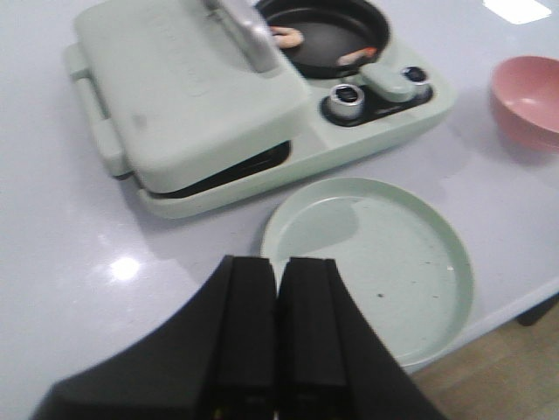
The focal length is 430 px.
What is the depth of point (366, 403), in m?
0.065
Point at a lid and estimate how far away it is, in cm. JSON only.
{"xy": [198, 92], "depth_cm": 36.8}
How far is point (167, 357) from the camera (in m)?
0.071
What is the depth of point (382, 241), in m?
0.409
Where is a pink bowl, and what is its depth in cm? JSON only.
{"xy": [525, 82], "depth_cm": 52.3}
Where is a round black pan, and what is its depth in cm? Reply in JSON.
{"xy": [338, 28], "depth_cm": 54.0}
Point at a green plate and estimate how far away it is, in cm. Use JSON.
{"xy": [403, 260], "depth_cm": 39.7}
